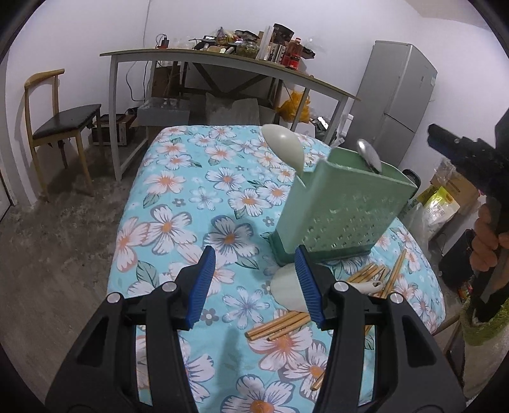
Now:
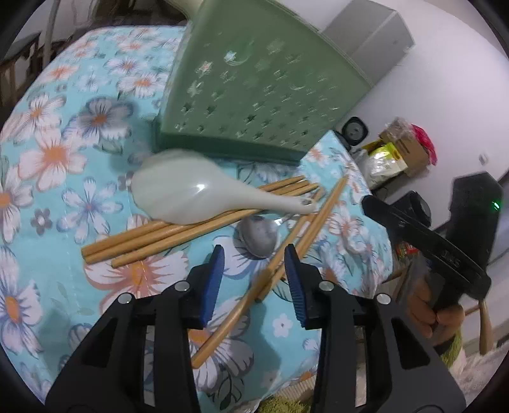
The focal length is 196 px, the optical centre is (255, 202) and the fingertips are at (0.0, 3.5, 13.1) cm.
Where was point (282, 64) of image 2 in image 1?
[361, 202]
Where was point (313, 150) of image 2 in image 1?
[379, 239]
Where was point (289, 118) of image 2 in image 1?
[364, 228]
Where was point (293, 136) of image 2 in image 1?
[366, 237]
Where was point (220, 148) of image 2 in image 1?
[320, 257]
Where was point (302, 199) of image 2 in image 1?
[373, 282]
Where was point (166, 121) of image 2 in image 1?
[289, 247]
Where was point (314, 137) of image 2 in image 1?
[379, 233]
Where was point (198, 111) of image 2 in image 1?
[310, 239]
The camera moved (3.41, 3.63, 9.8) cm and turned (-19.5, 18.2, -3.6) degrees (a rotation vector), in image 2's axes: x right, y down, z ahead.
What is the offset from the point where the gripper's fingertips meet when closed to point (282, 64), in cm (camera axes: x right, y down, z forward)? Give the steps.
Same point in image 1: (361, 202)
Lens distortion: too large to triangulate
Depth ≈ 11.6 cm
Right of the camera ≈ 2.0 cm
Down from the camera ≈ -10.1 cm
From the fingertips = (right, down, depth) - fingertips = (2.0, -10.1, 11.6) - (0.0, 3.5, 13.1) = (2.0, -13.6, -1.5) cm
Between the fingers? no
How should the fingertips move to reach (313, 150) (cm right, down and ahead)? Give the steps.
Same point in image 1: (379, 239)
Lens distortion: too large to triangulate
Depth ≈ 29.4 cm
Right of the camera ≈ 9.2 cm
Down from the camera ≈ -8.2 cm
From the fingertips = (right, down, depth) - fingertips = (9.2, -8.2, 29.4) - (0.0, 3.5, 13.1) = (9.2, -11.7, 16.3) cm
Between the fingers? no
